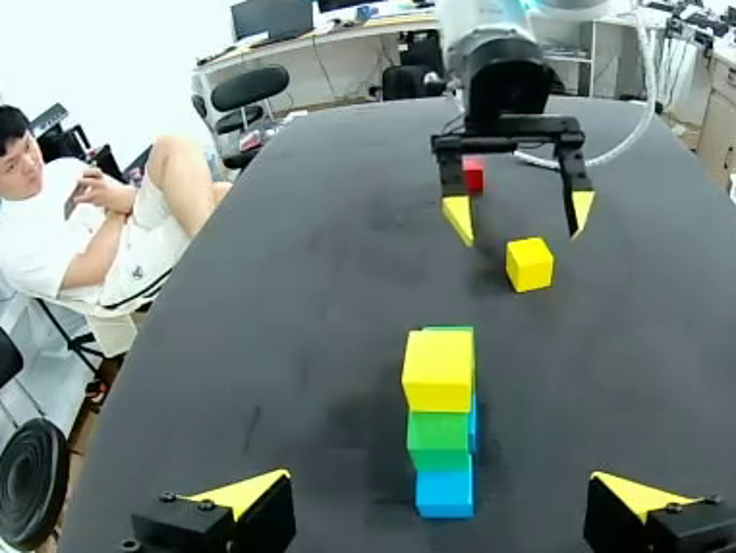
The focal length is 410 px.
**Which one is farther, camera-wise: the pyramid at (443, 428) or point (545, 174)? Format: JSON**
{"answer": "point (545, 174)"}

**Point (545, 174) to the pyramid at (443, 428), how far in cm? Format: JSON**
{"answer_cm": 36.6}

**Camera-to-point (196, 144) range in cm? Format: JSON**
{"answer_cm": 108.9}

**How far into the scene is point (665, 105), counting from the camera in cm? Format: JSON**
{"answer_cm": 193.5}

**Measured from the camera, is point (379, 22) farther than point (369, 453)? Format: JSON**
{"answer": true}

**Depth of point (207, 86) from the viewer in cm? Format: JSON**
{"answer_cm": 245.5}

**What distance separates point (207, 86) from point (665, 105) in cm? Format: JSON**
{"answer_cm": 301.1}

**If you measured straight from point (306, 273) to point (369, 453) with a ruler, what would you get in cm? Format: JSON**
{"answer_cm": 19.6}

